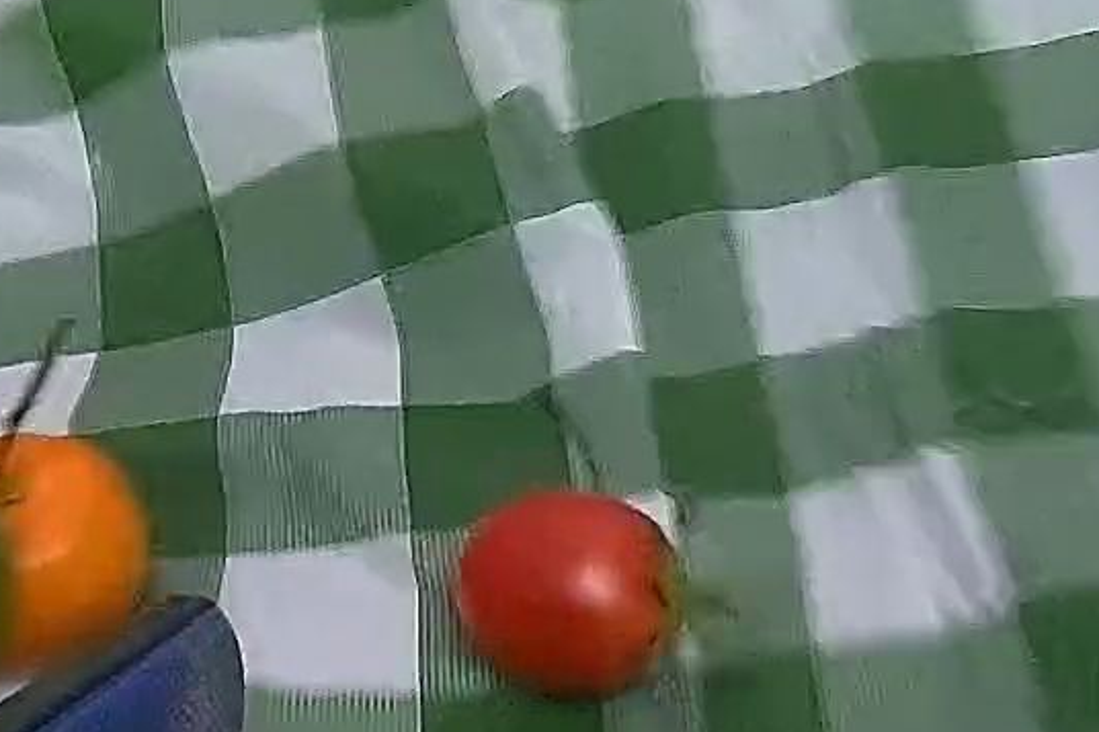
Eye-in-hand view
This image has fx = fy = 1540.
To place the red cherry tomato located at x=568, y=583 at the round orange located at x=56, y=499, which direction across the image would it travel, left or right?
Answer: left
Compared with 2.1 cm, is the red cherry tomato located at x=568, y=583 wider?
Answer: yes
